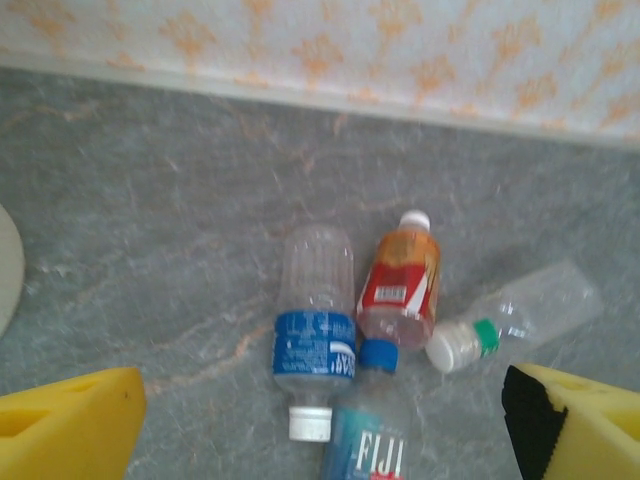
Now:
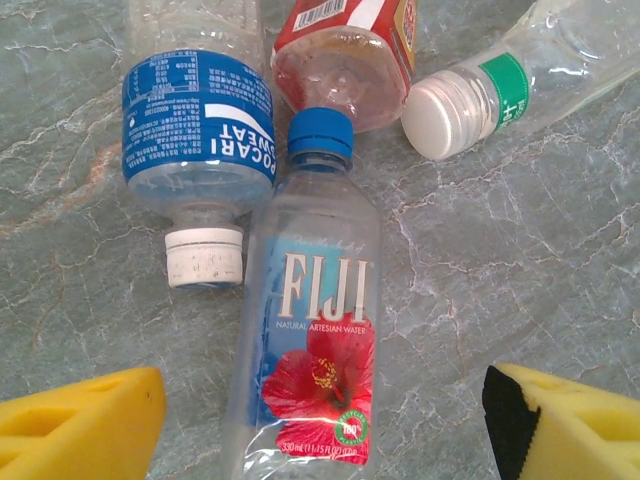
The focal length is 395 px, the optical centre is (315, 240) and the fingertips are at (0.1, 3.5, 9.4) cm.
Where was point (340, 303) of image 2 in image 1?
[388, 464]
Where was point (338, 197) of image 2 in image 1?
[390, 399]
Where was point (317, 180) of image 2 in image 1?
[376, 382]
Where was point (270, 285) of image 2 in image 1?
[348, 448]
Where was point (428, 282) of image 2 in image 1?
[432, 450]
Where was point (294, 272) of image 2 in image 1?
[365, 443]
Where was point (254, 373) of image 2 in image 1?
out of view
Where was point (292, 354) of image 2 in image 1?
out of view
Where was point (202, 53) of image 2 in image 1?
[330, 313]
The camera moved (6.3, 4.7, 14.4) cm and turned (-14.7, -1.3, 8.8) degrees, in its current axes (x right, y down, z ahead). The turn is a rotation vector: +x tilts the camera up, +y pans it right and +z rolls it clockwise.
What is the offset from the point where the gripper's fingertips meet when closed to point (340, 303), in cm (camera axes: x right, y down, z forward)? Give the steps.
In image 1: (388, 464)
Lens distortion: small
With the camera's turn undone = (388, 464) rotated by (14.7, 1.3, -8.8) degrees = (413, 333)
Shift in x = 413 - 340 = 73 px
Pixels from centre = 413 - 315 = 98 px
Depth = (focal length * move right - pixels from centre * move ahead) / shift = (395 * 6.3 - 98 * 14.4) / 73 = (2488.5 - 1411.2) / 73 = 1077.3 / 73 = 14.8 cm
Right of the camera = (x - centre x) * depth / focal length = (340 - 315) * 14.8 / 395 = 0.9 cm
Down from the camera = (y - centre y) * depth / focal length = (303 - 240) * 14.8 / 395 = 2.4 cm
From the fingertips = (right, down, depth) - fingertips = (0.9, 2.4, 14.8) - (0.1, 3.5, 9.4) = (0.8, -1.1, 5.4) cm
Between the fingers? no
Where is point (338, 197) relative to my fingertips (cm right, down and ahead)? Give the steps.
In image 1: (390, 399)
Lens distortion: small
With the camera's turn undone = (390, 399) rotated by (14.7, 1.3, -8.8) degrees = (409, 278)
Shift in y = 278 - 197 = 81 px
Pixels from centre = 278 - 240 = 38 px
Depth = (focal length * move down - pixels from centre * move ahead) / shift = (395 * 4.7 - 38 * 14.4) / 81 = (1856.5 - 547.2) / 81 = 1309.3 / 81 = 16.2 cm
Right of the camera = (x - centre x) * depth / focal length = (338 - 315) * 16.2 / 395 = 0.9 cm
Down from the camera = (y - centre y) * depth / focal length = (197 - 240) * 16.2 / 395 = -1.8 cm
From the fingertips = (right, down, depth) - fingertips = (0.9, -1.8, 16.2) - (0.1, 3.5, 9.4) = (0.8, -5.3, 6.8) cm
Between the fingers? no
